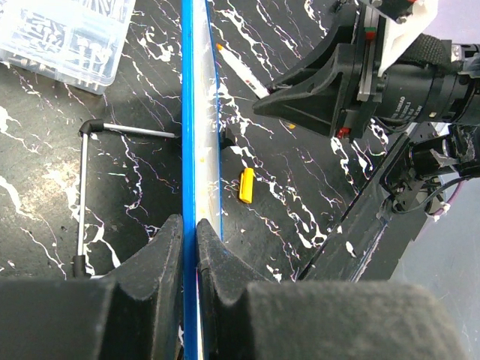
Q: To push the hex key @ (83, 195) off the nearer of the photo's left and right edges, which side of it do I poke, left or right?
A: right
Q: If I poke the right side of the hex key @ (83, 195), as seen in the image, does it move closer to the small orange cap @ (246, 185)?
A: no
